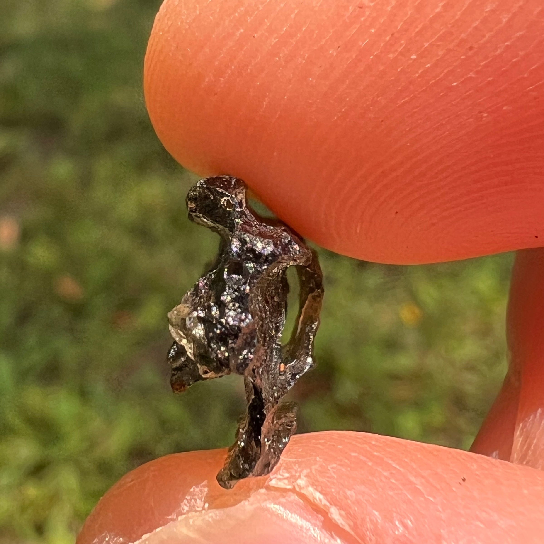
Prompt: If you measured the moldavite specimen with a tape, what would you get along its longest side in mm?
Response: 17 millimetres

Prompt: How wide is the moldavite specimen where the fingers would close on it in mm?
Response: 8 millimetres

